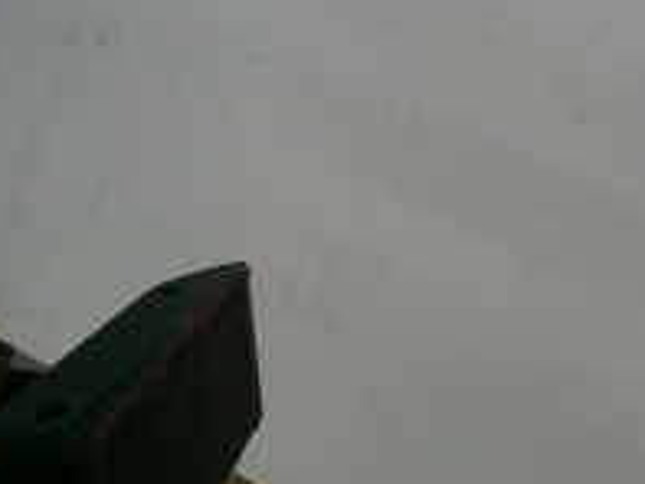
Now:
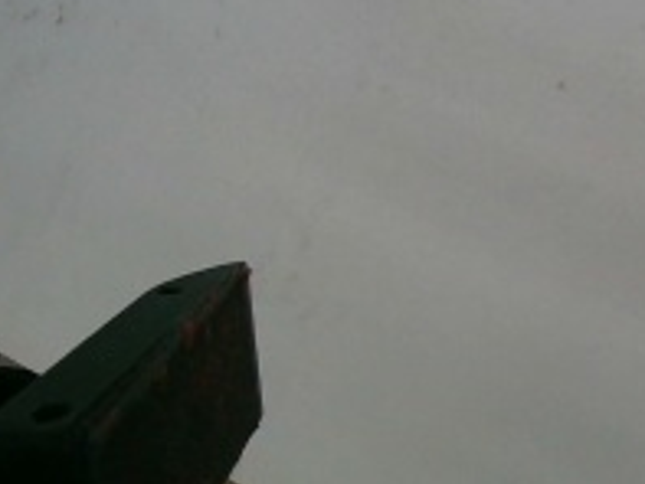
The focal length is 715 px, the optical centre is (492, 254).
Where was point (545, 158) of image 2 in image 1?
[562, 185]
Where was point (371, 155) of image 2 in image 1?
[398, 178]
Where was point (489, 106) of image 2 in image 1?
[510, 135]
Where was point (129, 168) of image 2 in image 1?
[165, 185]
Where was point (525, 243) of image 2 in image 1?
[542, 265]
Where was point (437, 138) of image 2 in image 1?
[460, 164]
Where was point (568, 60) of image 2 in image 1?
[585, 94]
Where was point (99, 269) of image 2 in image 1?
[134, 281]
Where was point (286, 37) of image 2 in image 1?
[318, 65]
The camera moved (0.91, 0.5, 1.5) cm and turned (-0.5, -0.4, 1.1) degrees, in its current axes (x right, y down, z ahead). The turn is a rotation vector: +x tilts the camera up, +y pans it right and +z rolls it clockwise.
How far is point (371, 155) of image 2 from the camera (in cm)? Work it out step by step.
Match in image 1: (398, 178)
Lens distortion: small
Corrected for the turn = (398, 178) rotated by (0.5, 0.4, -1.1) degrees = (401, 174)
Disparity in x = 401 - 371 = 30 px
Pixels from centre = 401 - 492 = -91 px
Depth = (focal length * move right - pixels from centre * move ahead) / disparity = (715 * 0.91 - (-91) * 1.5) / 30 = (650.65 - (-136.5)) / 30 = 787.15 / 30 = 26.2 cm
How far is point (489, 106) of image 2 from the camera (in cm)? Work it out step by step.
Match in image 1: (510, 135)
Lens distortion: small
Corrected for the turn = (510, 135) rotated by (0.5, 0.4, -1.1) degrees = (513, 128)
Disparity in x = 513 - 489 = 24 px
Pixels from centre = 513 - 492 = 21 px
Depth = (focal length * move right - pixels from centre * move ahead) / disparity = (715 * 0.91 - 21 * 1.5) / 24 = (650.65 - 31.5) / 24 = 619.15 / 24 = 25.8 cm
